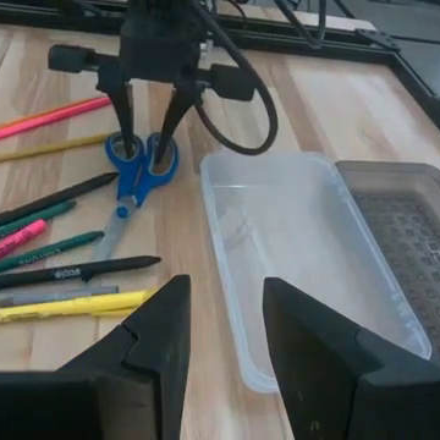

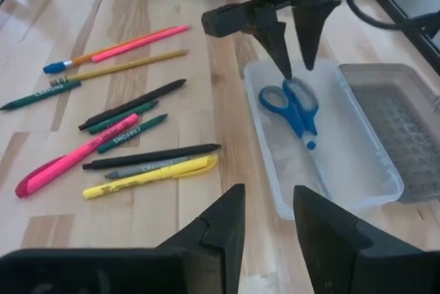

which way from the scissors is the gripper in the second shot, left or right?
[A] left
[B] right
[A]
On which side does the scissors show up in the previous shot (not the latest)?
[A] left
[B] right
[A]
